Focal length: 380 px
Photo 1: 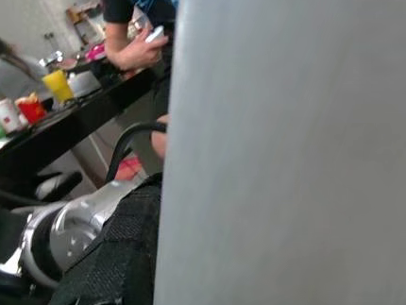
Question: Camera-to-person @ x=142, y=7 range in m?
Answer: Along the camera's viewing axis, the person @ x=142, y=7 is 1.046 meters out.

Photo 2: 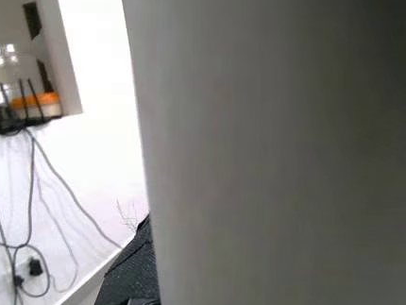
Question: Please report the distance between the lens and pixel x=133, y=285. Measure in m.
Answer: From the viewpoint of this photo, pixel x=133, y=285 is 0.071 meters away.

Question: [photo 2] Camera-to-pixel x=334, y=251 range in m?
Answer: From the lens, pixel x=334, y=251 is about 0.047 meters away.

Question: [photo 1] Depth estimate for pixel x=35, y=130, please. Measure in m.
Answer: The distance between the lens and pixel x=35, y=130 is 1.089 meters.

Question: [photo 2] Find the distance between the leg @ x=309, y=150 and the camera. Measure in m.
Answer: By my estimate, the leg @ x=309, y=150 is 0.043 meters from the camera.

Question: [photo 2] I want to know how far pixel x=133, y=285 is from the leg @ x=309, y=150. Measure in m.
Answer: Measured in 3D, the distance from pixel x=133, y=285 to the leg @ x=309, y=150 is 0.045 meters.

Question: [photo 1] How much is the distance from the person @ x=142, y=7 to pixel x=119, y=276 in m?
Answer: The segment joining the person @ x=142, y=7 and pixel x=119, y=276 has a length of 1.075 meters.

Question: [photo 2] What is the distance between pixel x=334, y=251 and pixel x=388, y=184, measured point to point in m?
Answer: The distance of pixel x=334, y=251 from pixel x=388, y=184 is about 0.011 meters.

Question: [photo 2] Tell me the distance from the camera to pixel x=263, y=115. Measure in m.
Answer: The depth of pixel x=263, y=115 is 0.043 meters.

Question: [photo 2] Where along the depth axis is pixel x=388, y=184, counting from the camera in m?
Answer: The depth of pixel x=388, y=184 is 0.043 meters.

